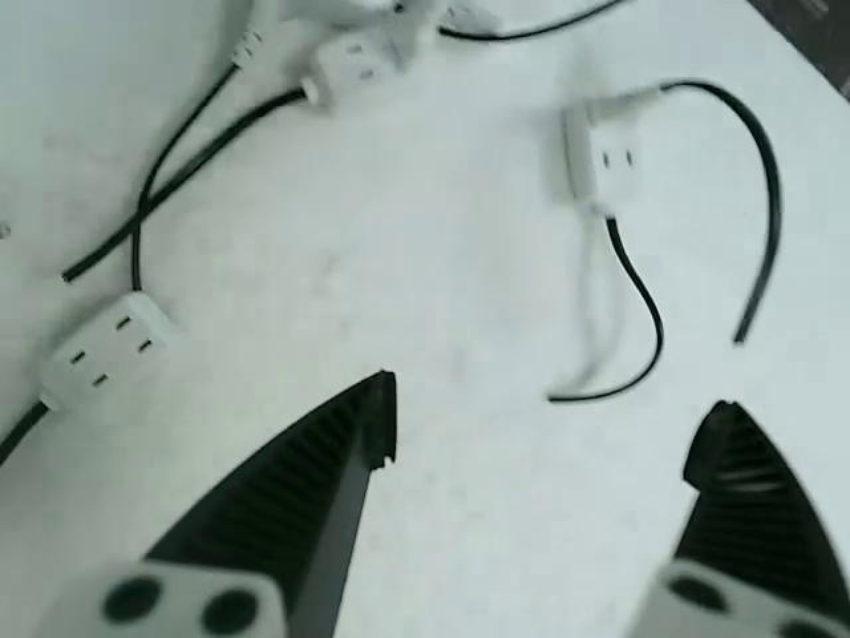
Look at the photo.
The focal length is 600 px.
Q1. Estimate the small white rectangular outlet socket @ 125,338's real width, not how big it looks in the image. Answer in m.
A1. Maybe 0.028 m.

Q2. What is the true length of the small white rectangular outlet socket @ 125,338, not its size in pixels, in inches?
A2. Around 2.3 in long.

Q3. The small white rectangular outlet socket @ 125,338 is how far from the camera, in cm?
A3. It's about 25.4 cm away.

